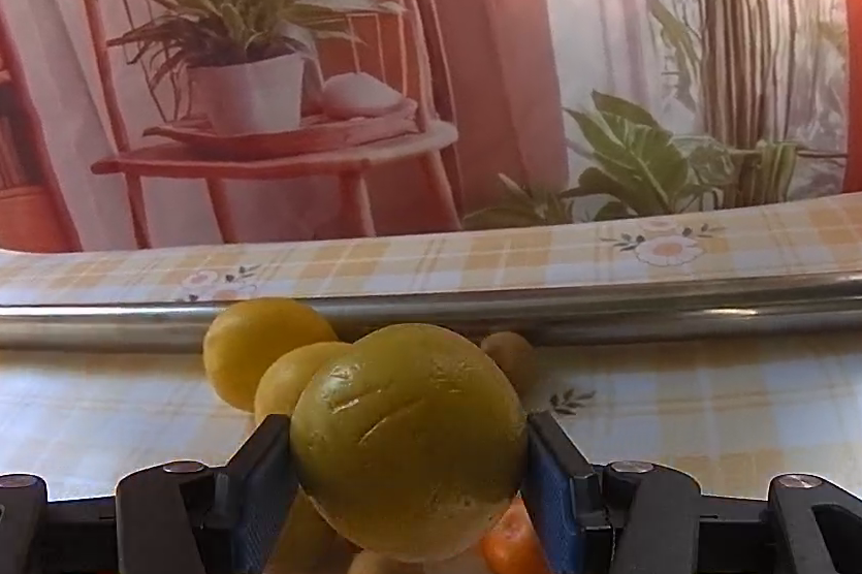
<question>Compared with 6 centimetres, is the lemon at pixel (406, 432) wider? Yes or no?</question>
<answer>No.</answer>
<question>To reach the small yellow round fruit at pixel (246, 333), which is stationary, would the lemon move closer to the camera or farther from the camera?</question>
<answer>farther</answer>
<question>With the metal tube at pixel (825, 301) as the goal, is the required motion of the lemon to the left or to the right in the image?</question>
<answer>right</answer>
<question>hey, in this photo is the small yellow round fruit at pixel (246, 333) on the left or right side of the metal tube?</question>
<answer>left</answer>
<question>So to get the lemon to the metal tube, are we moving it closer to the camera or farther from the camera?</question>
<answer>farther</answer>
